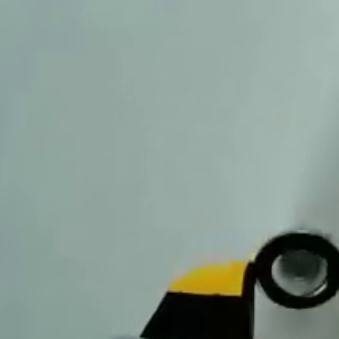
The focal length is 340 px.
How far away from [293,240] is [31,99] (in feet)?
0.90

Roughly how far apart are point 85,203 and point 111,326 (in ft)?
0.31

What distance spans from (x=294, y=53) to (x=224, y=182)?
10.1 centimetres

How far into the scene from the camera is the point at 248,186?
0.690 ft

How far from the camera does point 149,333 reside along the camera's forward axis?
7.8 centimetres

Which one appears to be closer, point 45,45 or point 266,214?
point 266,214

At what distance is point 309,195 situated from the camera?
0.637 ft

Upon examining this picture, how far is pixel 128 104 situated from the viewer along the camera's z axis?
25.7cm

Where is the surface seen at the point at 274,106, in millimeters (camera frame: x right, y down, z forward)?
(68, -41, 211)

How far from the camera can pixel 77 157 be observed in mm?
269

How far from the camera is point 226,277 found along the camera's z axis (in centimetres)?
10.0

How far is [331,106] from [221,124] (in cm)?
7.4

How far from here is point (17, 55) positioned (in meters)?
0.33

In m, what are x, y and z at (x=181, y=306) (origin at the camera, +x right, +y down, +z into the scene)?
(0.001, 0.037, 0.087)

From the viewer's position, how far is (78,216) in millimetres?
260

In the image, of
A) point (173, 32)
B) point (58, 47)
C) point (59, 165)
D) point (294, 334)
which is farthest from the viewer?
point (58, 47)

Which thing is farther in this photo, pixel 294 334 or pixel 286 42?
pixel 286 42
